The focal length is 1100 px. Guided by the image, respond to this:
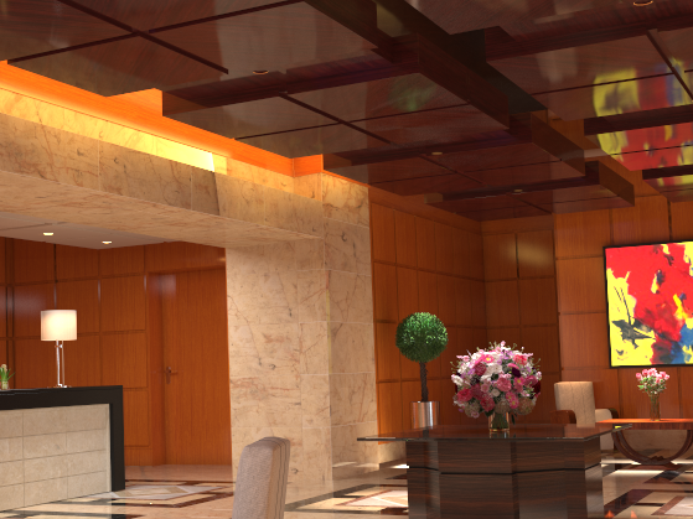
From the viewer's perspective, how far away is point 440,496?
25.0 feet

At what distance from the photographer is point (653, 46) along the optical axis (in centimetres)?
739

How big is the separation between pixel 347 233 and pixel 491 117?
4.15 metres

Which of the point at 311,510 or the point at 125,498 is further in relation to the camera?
the point at 125,498

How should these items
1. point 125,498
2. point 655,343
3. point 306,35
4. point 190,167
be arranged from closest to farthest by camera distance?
point 306,35 → point 190,167 → point 125,498 → point 655,343

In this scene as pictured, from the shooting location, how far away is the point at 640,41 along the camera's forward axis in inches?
286

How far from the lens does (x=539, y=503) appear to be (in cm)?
759

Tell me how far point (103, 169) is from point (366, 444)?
18.6 ft

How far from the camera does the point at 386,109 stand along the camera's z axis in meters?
8.79

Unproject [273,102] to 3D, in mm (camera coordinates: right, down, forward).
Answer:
(-559, -1196, 8381)

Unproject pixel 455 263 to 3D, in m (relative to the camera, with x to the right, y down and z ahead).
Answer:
(1.73, 0.06, 17.59)

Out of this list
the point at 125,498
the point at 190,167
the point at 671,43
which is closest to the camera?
the point at 671,43

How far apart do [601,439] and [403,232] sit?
3.91 m

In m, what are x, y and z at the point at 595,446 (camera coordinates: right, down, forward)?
(1.78, 1.35, 7.96)

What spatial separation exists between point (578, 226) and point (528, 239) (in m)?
2.56

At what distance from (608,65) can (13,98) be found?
14.6 ft

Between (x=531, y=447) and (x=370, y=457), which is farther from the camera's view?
(x=370, y=457)

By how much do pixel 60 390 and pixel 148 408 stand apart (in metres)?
4.04

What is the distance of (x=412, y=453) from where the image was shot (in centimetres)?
816

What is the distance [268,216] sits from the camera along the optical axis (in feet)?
37.3

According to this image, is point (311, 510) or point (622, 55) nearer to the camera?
point (622, 55)

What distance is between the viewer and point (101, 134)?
9.47 m

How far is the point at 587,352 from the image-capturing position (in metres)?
15.9
